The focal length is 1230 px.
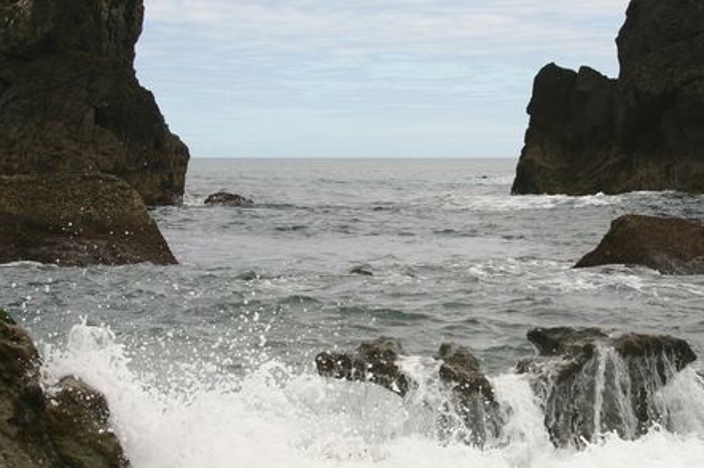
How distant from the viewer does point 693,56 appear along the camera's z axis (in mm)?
54421

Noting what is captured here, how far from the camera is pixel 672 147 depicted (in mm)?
54855

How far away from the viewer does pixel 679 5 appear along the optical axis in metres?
56.6

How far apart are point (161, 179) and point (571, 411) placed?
36482 mm

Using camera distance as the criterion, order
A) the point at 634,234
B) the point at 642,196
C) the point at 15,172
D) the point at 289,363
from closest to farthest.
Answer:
the point at 289,363 < the point at 634,234 < the point at 15,172 < the point at 642,196

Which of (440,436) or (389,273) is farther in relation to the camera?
(389,273)

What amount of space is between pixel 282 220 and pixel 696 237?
62.5 feet

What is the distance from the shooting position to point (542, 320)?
16158 millimetres

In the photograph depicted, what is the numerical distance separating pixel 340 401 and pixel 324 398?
16cm

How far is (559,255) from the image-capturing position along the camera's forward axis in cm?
2607

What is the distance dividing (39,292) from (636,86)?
138ft

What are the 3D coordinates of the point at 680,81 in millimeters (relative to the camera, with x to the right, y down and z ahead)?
(14699, -6796, 54158)

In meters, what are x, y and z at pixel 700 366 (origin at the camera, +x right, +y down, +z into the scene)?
(3.75, 1.44, 13.14)

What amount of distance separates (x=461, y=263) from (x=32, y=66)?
2386 centimetres

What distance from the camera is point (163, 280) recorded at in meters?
19.9

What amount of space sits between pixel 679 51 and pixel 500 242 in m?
28.7

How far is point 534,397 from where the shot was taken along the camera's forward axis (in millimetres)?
10535

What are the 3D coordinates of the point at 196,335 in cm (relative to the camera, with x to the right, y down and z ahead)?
(-185, 121, 1499)

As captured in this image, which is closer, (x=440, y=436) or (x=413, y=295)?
(x=440, y=436)

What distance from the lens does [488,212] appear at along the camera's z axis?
44.9 metres

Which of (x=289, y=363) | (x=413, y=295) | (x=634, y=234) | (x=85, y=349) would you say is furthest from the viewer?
(x=634, y=234)

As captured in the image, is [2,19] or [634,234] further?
[2,19]

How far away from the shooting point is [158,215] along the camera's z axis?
4011cm
